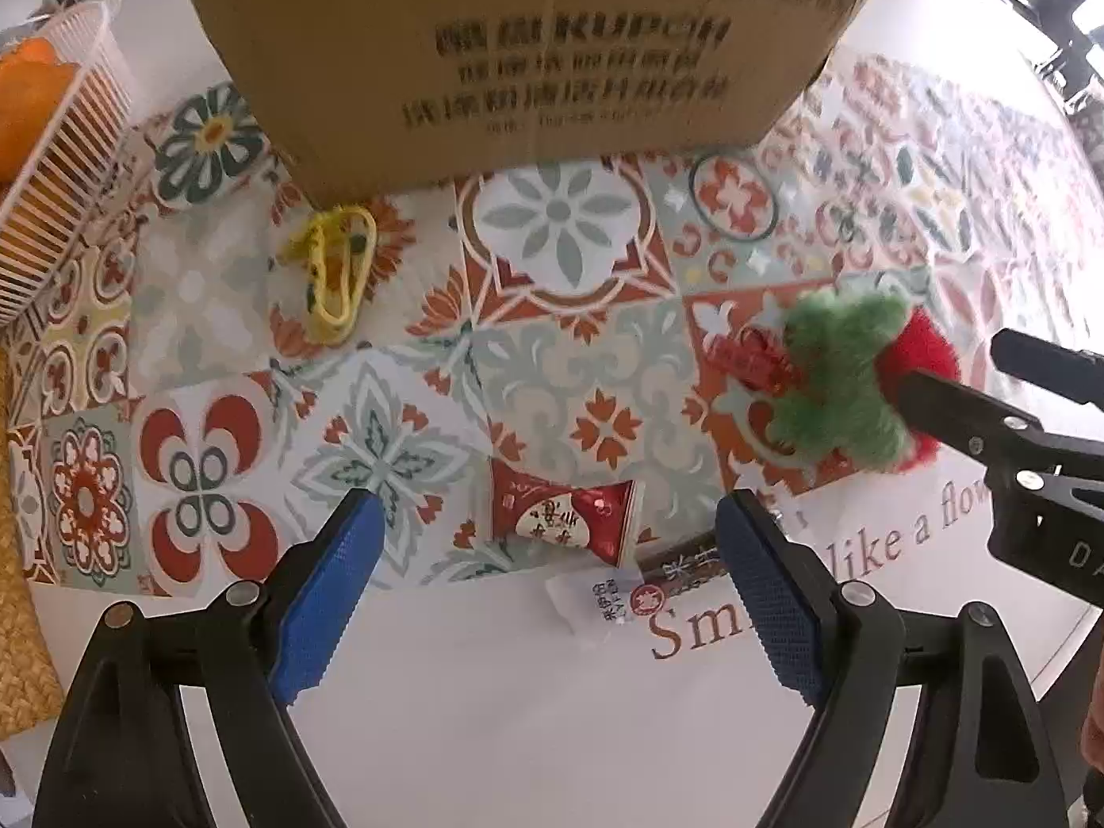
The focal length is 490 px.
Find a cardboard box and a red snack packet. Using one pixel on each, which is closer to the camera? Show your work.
Cardboard box: at (420, 10), depth: about 10.9 cm
Red snack packet: at (530, 507), depth: about 17.0 cm
Depths: 10.9 < 17.0
Answer: cardboard box
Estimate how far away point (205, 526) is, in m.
0.172
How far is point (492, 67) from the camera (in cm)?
14.2
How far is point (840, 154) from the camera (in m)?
0.242
